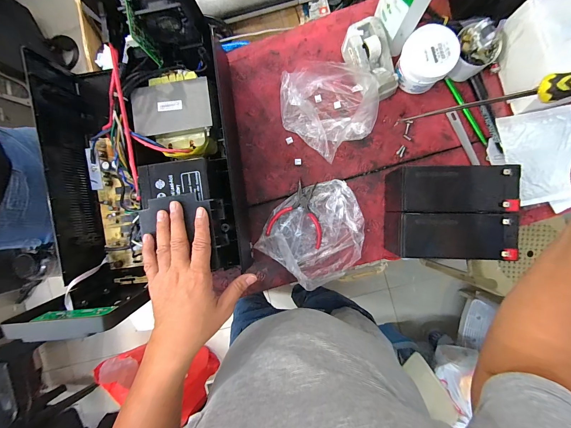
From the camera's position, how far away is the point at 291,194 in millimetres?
469

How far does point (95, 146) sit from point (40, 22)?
62.28 inches

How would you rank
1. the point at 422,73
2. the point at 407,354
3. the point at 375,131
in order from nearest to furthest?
the point at 422,73 → the point at 375,131 → the point at 407,354

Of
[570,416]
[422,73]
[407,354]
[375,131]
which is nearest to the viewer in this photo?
[570,416]

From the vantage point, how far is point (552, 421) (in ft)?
0.718

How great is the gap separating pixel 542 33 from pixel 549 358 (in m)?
0.404

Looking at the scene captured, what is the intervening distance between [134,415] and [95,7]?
480 mm

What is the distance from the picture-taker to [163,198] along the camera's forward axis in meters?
0.344

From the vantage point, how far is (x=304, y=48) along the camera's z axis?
1.526ft

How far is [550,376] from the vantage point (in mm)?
264

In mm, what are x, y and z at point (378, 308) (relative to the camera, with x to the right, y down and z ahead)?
(449, 457, 1295)

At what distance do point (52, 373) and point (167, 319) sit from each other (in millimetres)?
1778

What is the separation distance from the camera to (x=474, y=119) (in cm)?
44.3

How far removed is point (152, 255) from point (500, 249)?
0.454 metres

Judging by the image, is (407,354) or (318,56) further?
(407,354)

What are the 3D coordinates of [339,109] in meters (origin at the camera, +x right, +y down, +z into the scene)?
(0.093, -0.179, 0.460)

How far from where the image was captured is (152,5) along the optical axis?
30.9 centimetres

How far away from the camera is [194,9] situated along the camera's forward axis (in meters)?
0.344

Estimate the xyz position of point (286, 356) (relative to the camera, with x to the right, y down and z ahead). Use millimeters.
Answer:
(1, 184, 342)

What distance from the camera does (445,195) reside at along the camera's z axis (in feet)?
1.485

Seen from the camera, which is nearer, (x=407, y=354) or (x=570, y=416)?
(x=570, y=416)

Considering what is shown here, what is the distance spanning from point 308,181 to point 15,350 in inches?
54.25

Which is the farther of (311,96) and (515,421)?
(311,96)
